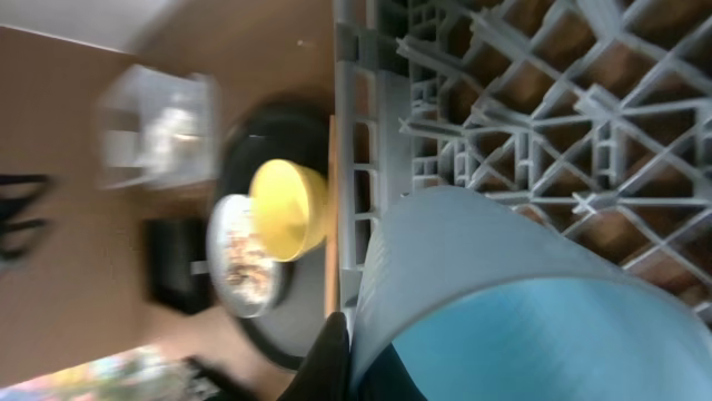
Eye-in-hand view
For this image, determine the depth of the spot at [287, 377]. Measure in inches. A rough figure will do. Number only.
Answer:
21
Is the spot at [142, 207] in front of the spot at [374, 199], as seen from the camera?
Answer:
nope
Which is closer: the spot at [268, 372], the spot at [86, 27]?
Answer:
spot at [268, 372]
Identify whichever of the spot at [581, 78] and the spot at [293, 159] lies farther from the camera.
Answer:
spot at [293, 159]
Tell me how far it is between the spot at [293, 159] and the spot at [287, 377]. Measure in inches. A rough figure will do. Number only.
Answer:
13
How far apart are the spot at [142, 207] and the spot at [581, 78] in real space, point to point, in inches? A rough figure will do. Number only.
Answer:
41
